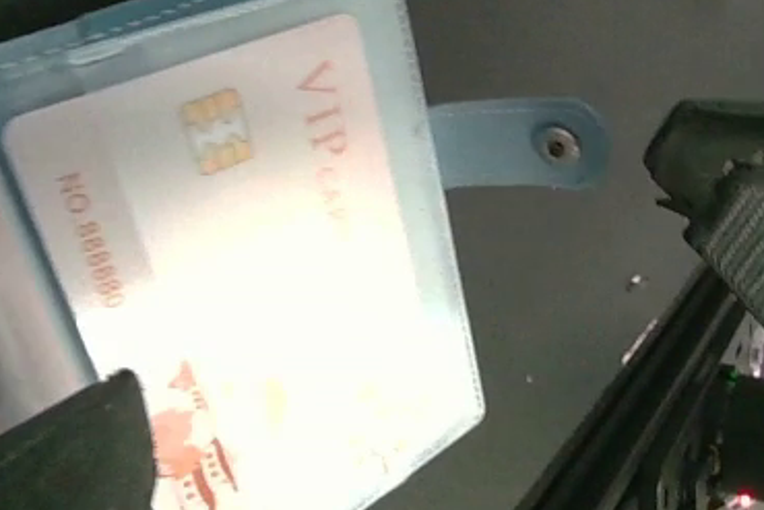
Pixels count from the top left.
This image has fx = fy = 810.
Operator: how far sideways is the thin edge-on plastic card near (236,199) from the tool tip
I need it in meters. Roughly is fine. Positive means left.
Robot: 0.04
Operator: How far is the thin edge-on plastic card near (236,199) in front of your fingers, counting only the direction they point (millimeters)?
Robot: 29
